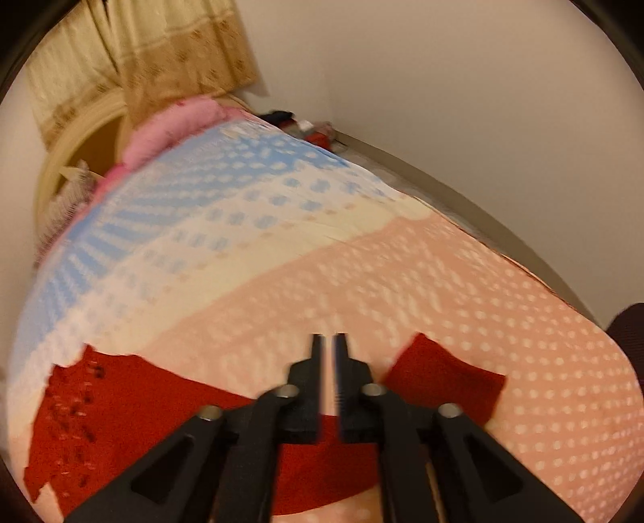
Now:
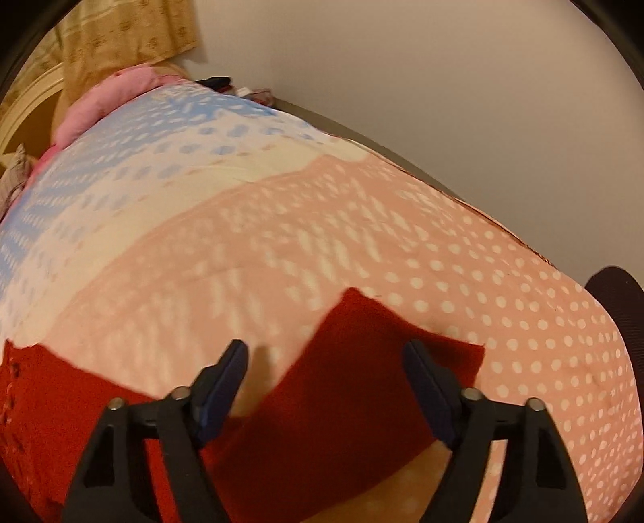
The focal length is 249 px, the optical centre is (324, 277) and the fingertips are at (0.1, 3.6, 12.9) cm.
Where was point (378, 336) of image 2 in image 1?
[434, 366]
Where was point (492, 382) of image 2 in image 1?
[512, 404]
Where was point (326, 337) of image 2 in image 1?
[399, 366]
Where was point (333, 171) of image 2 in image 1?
[405, 233]
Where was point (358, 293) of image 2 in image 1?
[424, 336]
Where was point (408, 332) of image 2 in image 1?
[455, 364]
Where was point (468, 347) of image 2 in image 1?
[495, 376]
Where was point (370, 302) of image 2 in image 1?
[432, 343]
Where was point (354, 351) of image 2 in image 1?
[419, 375]
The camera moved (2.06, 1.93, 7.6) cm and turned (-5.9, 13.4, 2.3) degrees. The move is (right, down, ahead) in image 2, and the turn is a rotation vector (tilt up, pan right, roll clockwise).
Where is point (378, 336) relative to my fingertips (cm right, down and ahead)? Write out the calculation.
Match in image 1: (434, 366)
Lens distortion: too large to triangulate
Estimated depth ≈ 14.2 cm
Right of the camera ≈ 3.2 cm
Down from the camera ≈ 3.5 cm
Offset = (right, down, depth) - fingertips = (3.2, 3.5, 14.2) - (0.1, 3.6, 12.9) = (3.1, -0.1, 1.3) cm
Between the fingers? maybe
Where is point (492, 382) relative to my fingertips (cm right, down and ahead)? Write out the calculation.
Match in image 1: (512, 404)
Lens distortion: too large to triangulate
Estimated depth ≈ 13.4 cm
Right of the camera ≈ 11.9 cm
Down from the camera ≈ 7.4 cm
Offset = (right, down, depth) - fingertips = (11.9, 7.4, 13.4) - (0.1, 3.6, 12.9) = (11.8, 3.8, 0.5) cm
Between the fingers? no
